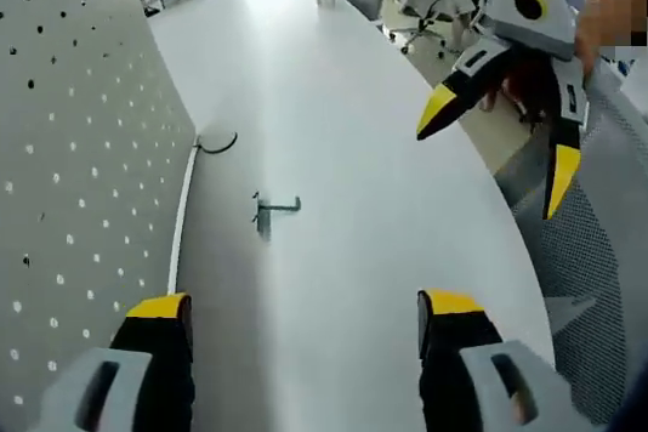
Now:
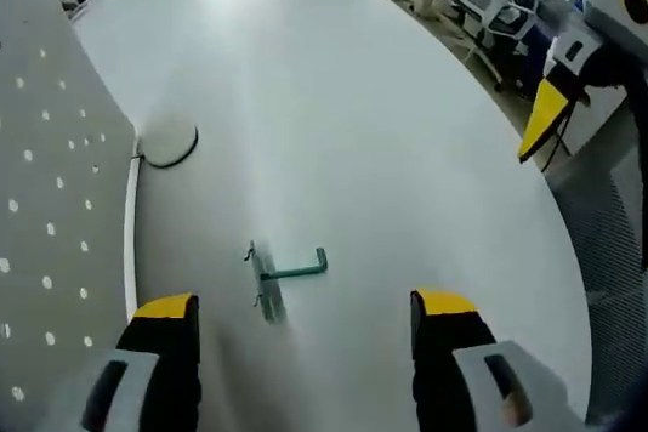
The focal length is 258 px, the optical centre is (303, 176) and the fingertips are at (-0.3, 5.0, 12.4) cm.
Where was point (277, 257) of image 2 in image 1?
[272, 200]
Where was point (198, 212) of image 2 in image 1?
[231, 178]
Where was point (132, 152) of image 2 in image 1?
[193, 143]
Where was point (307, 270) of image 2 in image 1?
[287, 207]
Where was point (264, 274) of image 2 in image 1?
[261, 206]
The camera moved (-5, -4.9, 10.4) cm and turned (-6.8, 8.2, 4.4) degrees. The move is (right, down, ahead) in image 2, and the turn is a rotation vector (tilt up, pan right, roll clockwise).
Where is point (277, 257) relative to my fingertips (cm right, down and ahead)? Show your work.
Match in image 1: (272, 200)
Lens distortion: small
Without the rotation = (272, 200) rotated by (6.8, -8.2, -4.4) degrees = (235, 173)
Parallax in y = 173 - 257 = -84 px
Pixels from centre = 173 - 176 = -3 px
Depth = (focal length * move down - pixels from centre * move ahead) / parallax = (258 * (-4.9) - (-3) * 10.4) / (-84) = (-1264.2 - (-31.2)) / (-84) = -1233 / (-84) = 14.7 cm
Right of the camera ≈ -1.5 cm
Down from the camera ≈ 4.8 cm
Offset = (right, down, depth) - fingertips = (-1.5, 4.8, 14.7) - (-0.3, 5.0, 12.4) = (-1.2, -0.2, 2.3) cm
Would closing now pinch that exact spot? no
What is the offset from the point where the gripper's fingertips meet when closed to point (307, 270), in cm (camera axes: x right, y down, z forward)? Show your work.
Match in image 1: (287, 207)
Lens distortion: small
Without the rotation = (287, 207) rotated by (6.8, -8.2, -4.4) degrees = (251, 179)
Parallax in y = 179 - 270 = -91 px
Pixels from centre = 179 - 176 = 3 px
Depth = (focal length * move down - pixels from centre * move ahead) / parallax = (258 * (-4.9) - 3 * 10.4) / (-91) = (-1264.2 - 31.2) / (-91) = -1295.4 / (-91) = 14.2 cm
Right of the camera ≈ 0.2 cm
Down from the camera ≈ 5.4 cm
Offset = (right, down, depth) - fingertips = (0.2, 5.4, 14.2) - (-0.3, 5.0, 12.4) = (0.5, 0.4, 1.8) cm
Would closing now pinch that exact spot? no
